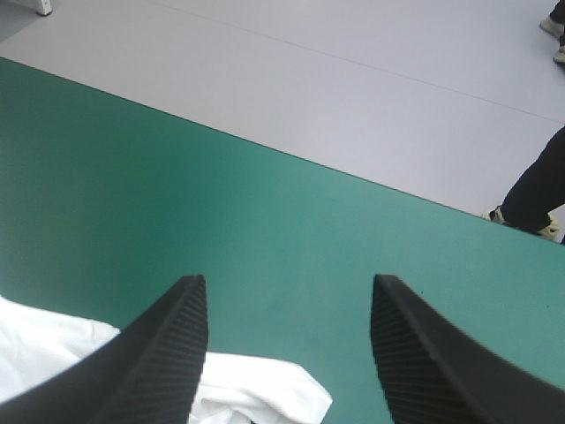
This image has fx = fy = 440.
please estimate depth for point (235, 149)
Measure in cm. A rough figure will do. It's roughly 59 cm from the lens.
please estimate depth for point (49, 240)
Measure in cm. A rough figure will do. It's roughly 46 cm from the lens.
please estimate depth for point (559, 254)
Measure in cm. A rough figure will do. It's roughly 54 cm from the lens.
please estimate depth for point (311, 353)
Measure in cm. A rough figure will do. It's roughly 42 cm from the lens.
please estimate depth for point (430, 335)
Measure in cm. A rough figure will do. It's roughly 9 cm from the lens.
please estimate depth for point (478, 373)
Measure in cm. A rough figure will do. It's roughly 7 cm from the lens.
